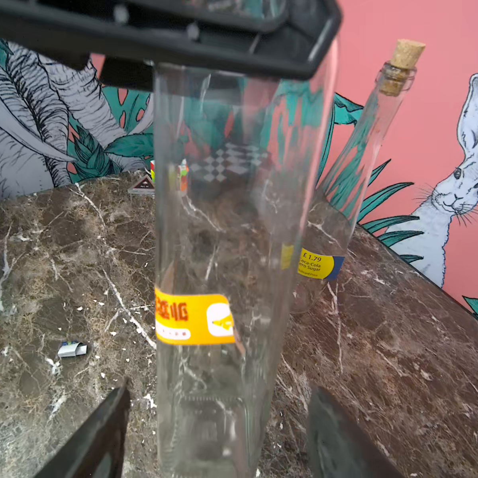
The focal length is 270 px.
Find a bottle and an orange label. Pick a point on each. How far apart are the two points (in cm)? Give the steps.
Bottle: pixel (337, 198), depth ≈ 30.4 cm
Orange label: pixel (194, 319), depth ≈ 9.4 cm
Gap across the image ≈ 16.4 cm
Depth gap = 30.4 - 9.4 = 21.0 cm
Distance = √(gap across the image² + depth gap²) = √(16.4² + 21.0²) = 26.6 cm
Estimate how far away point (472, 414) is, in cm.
35.7
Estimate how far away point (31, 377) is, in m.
0.341
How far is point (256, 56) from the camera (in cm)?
6.2
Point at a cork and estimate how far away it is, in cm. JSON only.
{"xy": [409, 48], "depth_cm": 21.2}
